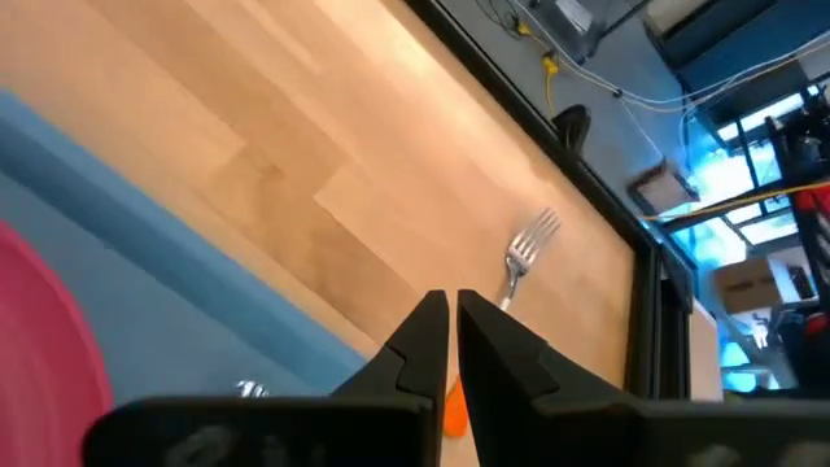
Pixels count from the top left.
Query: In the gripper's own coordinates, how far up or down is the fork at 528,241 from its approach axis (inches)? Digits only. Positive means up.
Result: -3.3
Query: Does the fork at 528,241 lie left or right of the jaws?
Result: right
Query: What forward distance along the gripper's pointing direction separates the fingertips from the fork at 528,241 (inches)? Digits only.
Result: 10.0
